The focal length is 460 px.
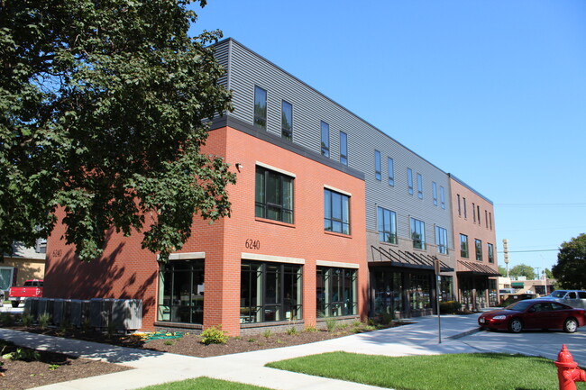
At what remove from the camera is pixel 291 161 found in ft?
62.3

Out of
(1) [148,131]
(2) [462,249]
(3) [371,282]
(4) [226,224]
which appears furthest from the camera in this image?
(2) [462,249]

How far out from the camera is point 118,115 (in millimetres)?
9703

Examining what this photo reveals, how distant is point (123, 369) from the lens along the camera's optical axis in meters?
10.1

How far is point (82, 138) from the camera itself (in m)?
9.20

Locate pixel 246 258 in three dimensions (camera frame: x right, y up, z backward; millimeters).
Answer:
(-1625, -2240, -16062)

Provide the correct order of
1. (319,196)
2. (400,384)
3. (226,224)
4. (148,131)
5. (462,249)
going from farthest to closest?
1. (462,249)
2. (319,196)
3. (226,224)
4. (148,131)
5. (400,384)

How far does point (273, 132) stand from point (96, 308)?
949 cm

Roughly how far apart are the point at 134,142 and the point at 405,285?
21.7m

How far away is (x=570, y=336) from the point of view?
18.6 meters

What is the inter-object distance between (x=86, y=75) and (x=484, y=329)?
63.7 ft

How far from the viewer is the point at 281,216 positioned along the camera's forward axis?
18.2m

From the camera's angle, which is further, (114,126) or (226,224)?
(226,224)

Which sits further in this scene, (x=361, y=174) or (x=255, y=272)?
(x=361, y=174)

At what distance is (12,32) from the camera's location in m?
9.01

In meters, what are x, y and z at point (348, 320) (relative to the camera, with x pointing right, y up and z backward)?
(2.63, -5.94, -21.75)

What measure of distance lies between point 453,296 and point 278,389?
31.2 metres

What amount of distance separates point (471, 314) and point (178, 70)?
2817cm

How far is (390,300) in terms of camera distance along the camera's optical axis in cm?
2670

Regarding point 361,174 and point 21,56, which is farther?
point 361,174

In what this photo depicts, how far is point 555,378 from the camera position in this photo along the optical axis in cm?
912

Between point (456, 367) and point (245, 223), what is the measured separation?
8.45 metres

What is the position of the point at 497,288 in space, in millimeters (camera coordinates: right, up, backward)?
(21788, -10004, -48969)
